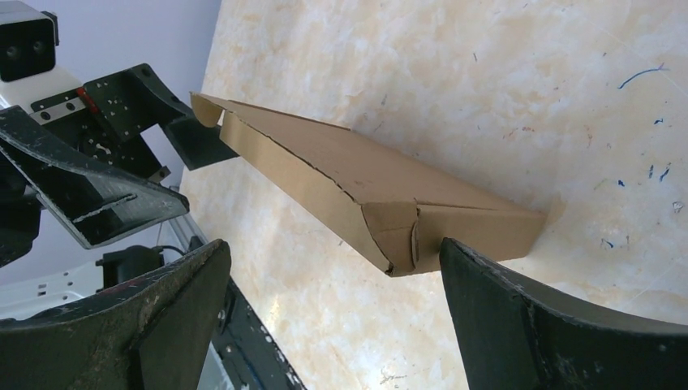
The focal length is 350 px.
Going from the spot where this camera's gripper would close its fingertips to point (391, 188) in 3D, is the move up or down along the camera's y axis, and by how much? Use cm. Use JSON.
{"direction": "up", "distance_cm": 2.5}

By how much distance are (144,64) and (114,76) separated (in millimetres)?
26

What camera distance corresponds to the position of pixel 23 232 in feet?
1.035

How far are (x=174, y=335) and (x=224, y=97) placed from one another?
576 millimetres

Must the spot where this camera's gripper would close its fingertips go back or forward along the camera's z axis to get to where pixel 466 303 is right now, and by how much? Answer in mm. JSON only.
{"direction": "back", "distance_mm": 30}

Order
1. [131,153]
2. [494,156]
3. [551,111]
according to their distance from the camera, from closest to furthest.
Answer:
[551,111], [494,156], [131,153]

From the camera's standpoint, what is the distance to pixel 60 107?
251 millimetres

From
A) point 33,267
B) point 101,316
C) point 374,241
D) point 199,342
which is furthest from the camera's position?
point 33,267

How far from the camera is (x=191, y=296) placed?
108 millimetres

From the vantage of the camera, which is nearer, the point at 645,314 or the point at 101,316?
the point at 101,316

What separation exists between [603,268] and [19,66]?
0.392 m

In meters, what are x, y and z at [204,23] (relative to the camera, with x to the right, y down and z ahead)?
(-0.278, -0.345, 0.693)

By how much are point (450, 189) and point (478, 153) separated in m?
0.070

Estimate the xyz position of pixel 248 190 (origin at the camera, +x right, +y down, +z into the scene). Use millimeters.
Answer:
(-140, -10, 514)

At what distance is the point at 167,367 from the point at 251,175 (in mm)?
433

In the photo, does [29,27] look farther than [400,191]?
Yes

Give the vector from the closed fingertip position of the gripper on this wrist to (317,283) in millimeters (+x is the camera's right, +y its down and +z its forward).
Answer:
(-25, 72, 231)

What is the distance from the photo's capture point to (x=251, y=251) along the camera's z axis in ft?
1.620

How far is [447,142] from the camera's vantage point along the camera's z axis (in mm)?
275

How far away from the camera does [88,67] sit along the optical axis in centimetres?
62.0

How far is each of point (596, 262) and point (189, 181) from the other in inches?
27.02

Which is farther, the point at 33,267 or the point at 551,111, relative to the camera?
the point at 33,267

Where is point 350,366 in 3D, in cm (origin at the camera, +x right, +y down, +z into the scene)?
(0.6, 16.1, 33.4)

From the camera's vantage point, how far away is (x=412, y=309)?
286 mm

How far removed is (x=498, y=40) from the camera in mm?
250

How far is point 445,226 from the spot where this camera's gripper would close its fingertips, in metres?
0.050

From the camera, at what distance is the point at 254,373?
45.2cm
